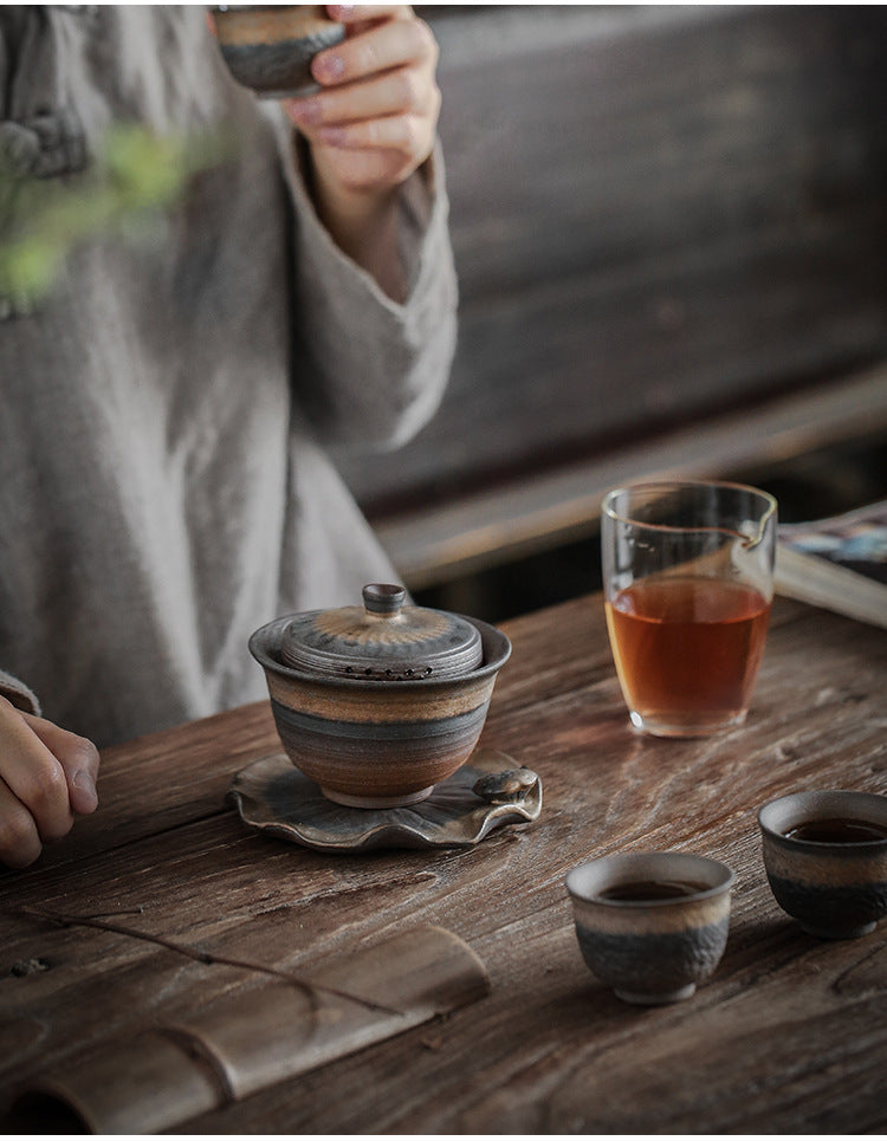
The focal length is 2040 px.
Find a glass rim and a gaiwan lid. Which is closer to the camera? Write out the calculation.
Glass rim: at (684, 484), depth ≈ 93.6 cm
Gaiwan lid: at (382, 640), depth ≈ 78.6 cm
Comparison: 78.6 < 93.6
Closer to the camera: gaiwan lid
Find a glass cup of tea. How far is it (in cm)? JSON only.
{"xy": [688, 601], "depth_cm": 89.3}
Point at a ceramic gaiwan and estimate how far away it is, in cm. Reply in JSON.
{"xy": [380, 694], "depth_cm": 77.2}
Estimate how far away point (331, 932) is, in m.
0.74
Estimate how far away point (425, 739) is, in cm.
78.6
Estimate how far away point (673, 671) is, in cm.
89.1
